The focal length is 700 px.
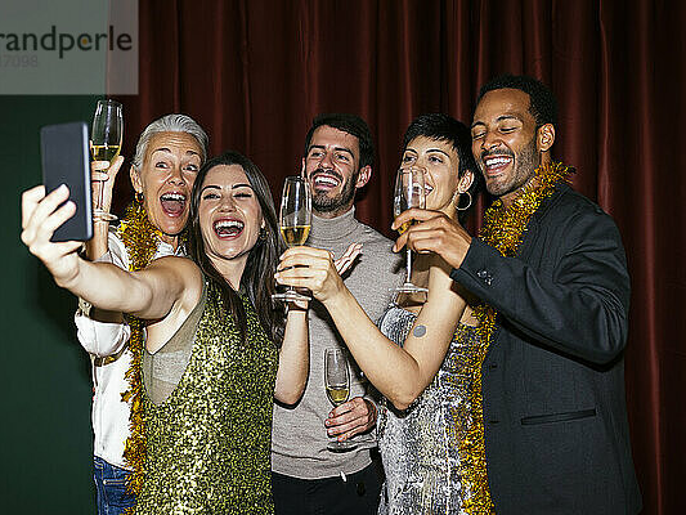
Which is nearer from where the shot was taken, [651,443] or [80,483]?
[651,443]

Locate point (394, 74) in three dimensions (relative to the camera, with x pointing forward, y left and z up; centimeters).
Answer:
(314, -23, 82)

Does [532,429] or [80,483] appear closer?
[532,429]

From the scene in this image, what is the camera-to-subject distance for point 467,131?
2289 mm

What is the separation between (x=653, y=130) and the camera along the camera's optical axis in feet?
9.62

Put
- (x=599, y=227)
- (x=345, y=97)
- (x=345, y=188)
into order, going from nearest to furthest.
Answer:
(x=599, y=227) < (x=345, y=188) < (x=345, y=97)

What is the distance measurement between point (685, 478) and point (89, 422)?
8.87ft

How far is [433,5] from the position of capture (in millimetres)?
3109

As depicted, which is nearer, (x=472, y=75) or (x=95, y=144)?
(x=95, y=144)

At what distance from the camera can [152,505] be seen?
174 centimetres

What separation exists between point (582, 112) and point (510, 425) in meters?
1.66

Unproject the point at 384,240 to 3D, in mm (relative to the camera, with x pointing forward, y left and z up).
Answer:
(2652, -155, 66)

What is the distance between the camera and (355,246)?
1.85m

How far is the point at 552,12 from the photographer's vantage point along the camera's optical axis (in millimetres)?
3020

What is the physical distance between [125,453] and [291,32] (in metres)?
2.00

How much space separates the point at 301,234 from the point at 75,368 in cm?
227

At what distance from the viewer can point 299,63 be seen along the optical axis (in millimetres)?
3188

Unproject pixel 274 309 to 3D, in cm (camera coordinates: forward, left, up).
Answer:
(205, 20, -15)

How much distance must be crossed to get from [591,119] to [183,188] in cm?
172

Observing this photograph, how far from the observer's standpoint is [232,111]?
321 centimetres

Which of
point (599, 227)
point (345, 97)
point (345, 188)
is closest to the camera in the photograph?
point (599, 227)

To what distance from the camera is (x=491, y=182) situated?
2.03 meters

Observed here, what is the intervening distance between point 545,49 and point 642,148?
58 centimetres
